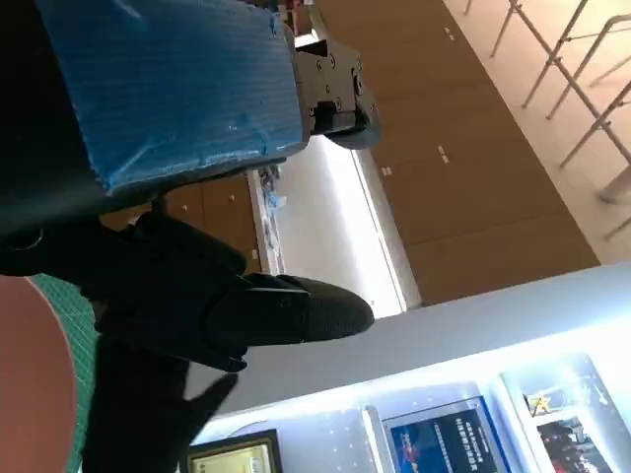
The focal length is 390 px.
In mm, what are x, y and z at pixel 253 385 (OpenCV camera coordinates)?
(-154, 374, 982)

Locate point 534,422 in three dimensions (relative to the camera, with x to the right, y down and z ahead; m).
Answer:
(0.616, 0.512, 1.069)

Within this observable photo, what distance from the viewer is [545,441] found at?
41.33 inches

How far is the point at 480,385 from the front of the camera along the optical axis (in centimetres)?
115.0

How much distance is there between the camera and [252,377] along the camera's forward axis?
3.252 ft

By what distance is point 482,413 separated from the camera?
111.2 cm

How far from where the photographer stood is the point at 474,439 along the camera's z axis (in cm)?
108.5

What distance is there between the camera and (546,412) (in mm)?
1082

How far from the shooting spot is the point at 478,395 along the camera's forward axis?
3.732 feet

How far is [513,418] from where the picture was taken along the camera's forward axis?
1.08 m

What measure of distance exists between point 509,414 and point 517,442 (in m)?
0.07

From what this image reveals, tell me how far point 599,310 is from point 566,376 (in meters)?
0.23

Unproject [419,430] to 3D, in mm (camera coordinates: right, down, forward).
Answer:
(304, 552, 1109)

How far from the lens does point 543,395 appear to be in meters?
1.10
